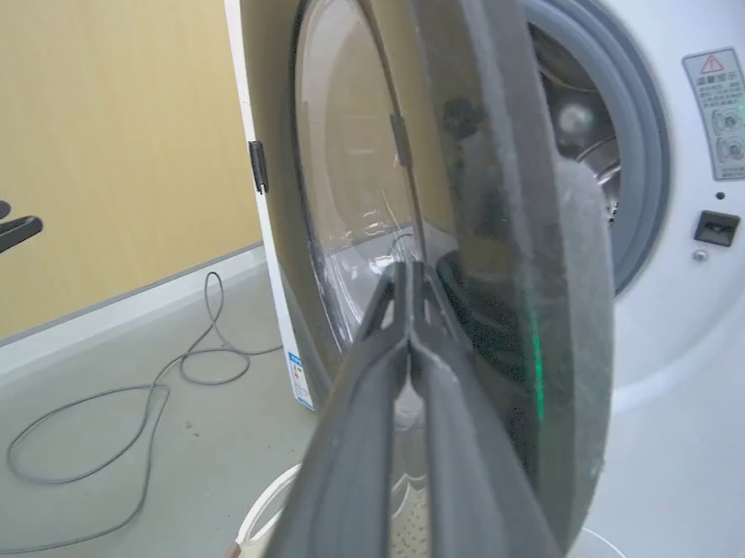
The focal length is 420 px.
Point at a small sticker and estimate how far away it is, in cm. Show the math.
Position in the image: (716, 77)
Opposite edges: (708, 52), (743, 179)
Apparent size = sqrt((743 - 708)^2 + (179 - 52)^2) = 132 px
Real size: about 8.2 cm
Distance from the camera = focal length * real size / apparent size = 420 * 8.2 / 132 = 26.1 cm
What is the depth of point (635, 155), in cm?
28.9
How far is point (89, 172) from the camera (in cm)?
87.0
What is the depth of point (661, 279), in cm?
31.1
